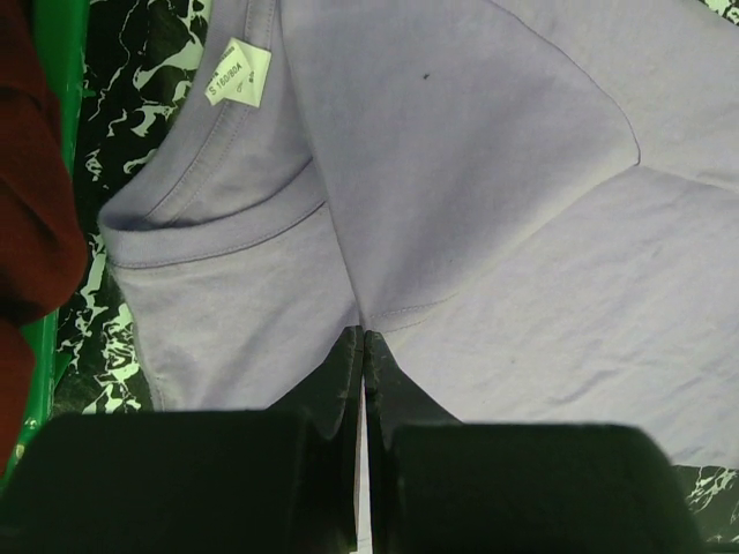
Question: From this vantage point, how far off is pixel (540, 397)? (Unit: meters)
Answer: 0.349

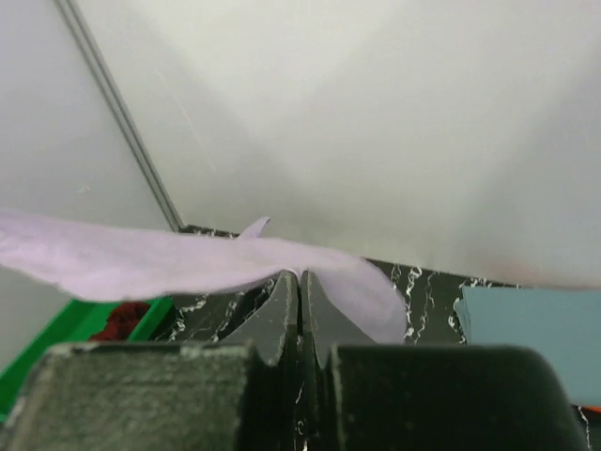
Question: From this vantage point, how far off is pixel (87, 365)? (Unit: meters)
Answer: 0.033

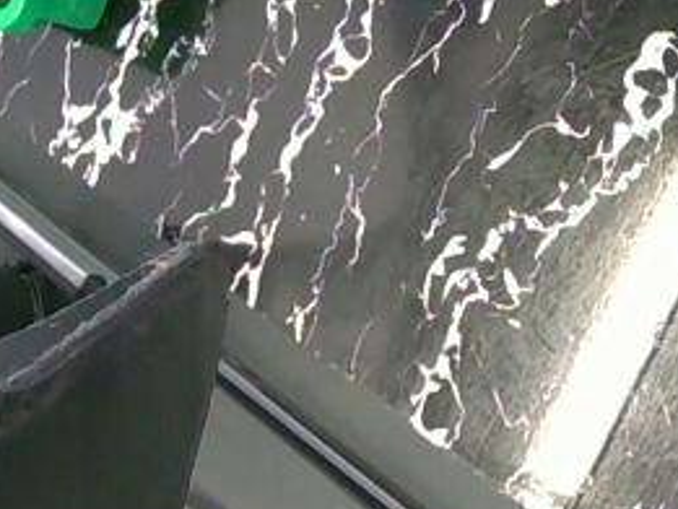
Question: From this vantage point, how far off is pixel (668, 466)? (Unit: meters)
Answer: 0.390

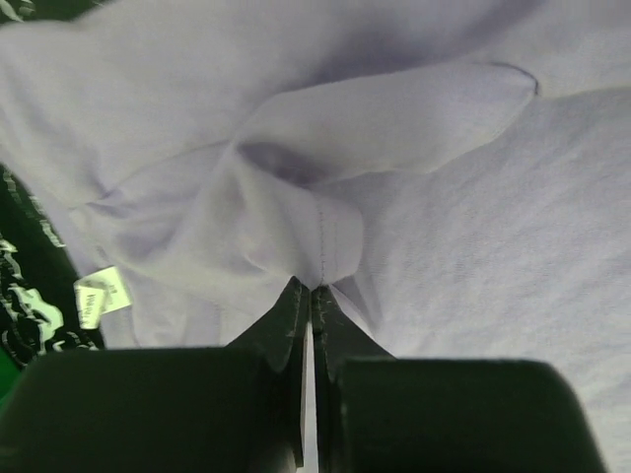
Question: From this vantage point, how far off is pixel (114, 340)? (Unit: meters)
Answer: 0.239

